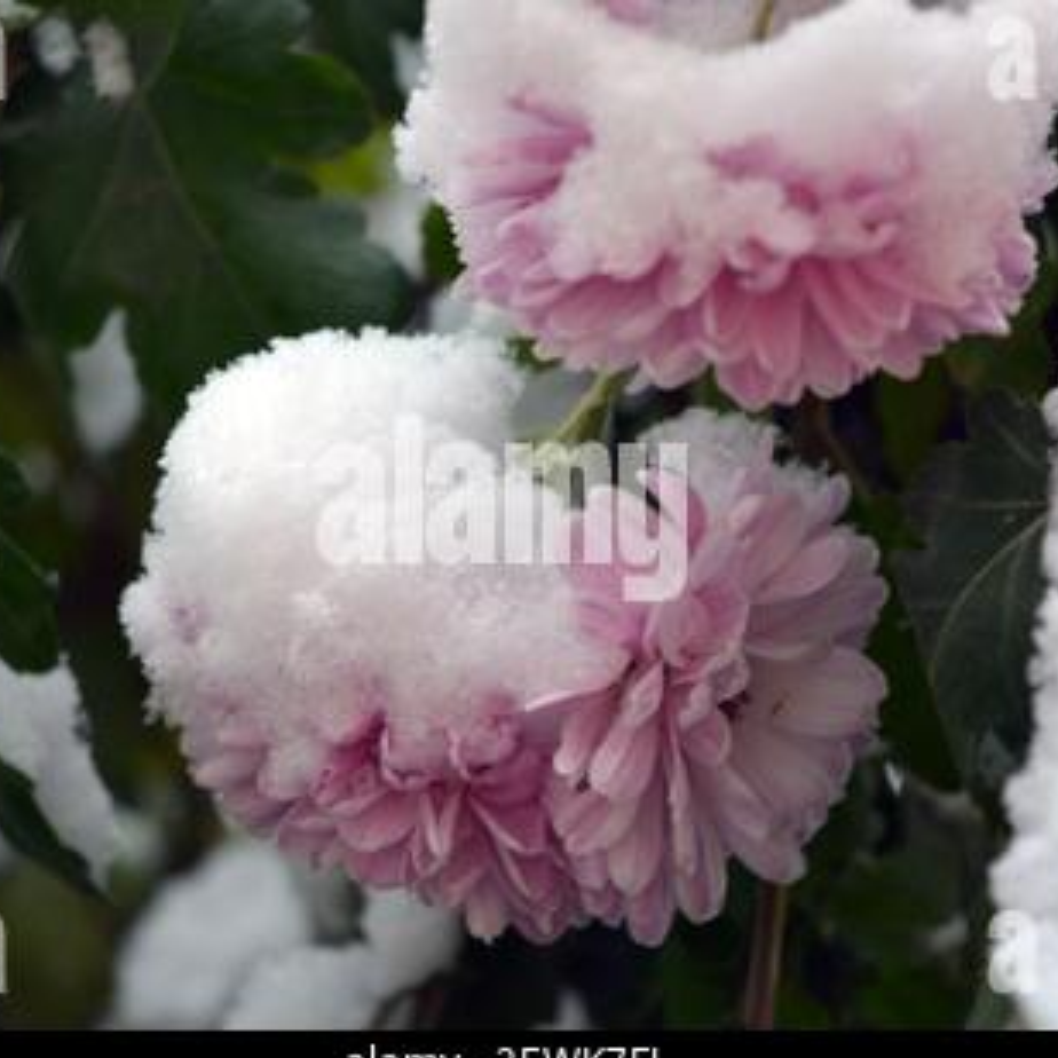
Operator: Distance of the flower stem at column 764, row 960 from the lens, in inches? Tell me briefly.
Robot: 22.1 in from the camera.
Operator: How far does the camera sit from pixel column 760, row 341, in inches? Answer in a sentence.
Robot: The camera is 17.8 in from pixel column 760, row 341.
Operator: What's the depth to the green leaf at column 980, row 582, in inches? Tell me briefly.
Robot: About 19.3 in from the camera.
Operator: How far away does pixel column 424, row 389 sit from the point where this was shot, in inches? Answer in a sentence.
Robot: The depth is 19.6 in.
